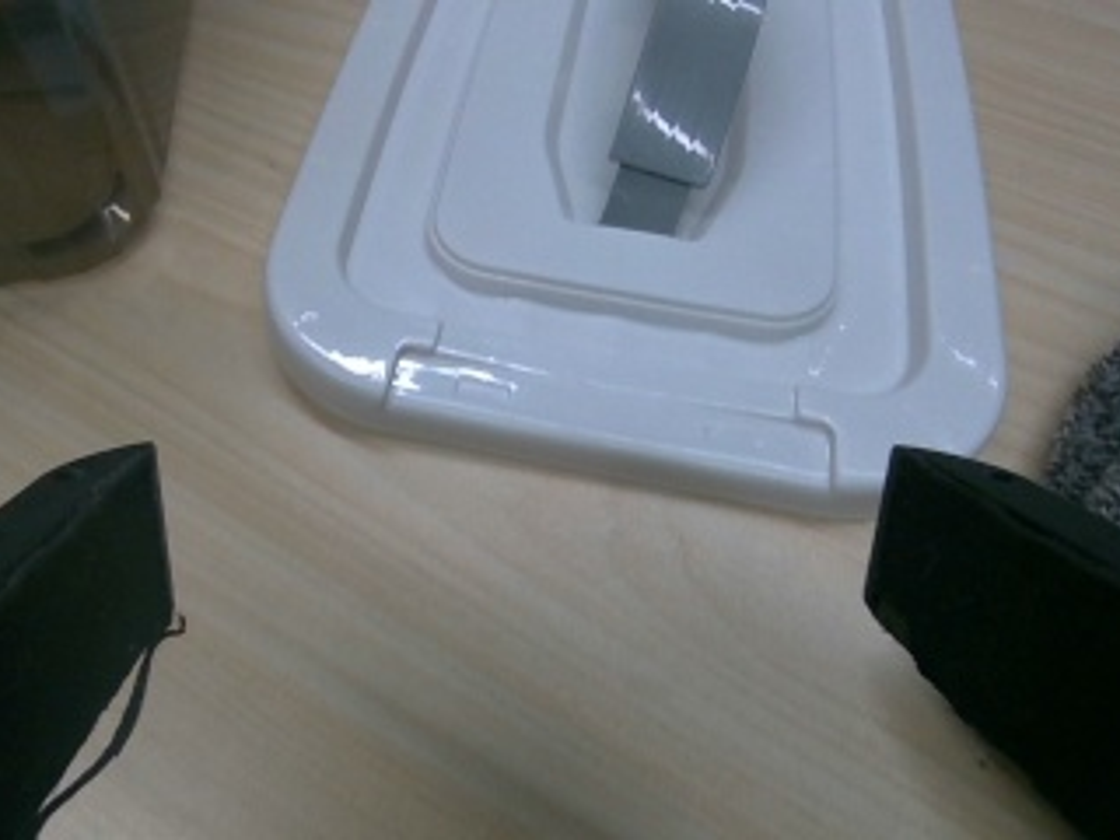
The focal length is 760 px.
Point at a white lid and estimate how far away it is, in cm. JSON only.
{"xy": [715, 358], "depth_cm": 17.6}
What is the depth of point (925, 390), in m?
0.162
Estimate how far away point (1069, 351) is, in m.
0.178
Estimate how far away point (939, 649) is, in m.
0.079
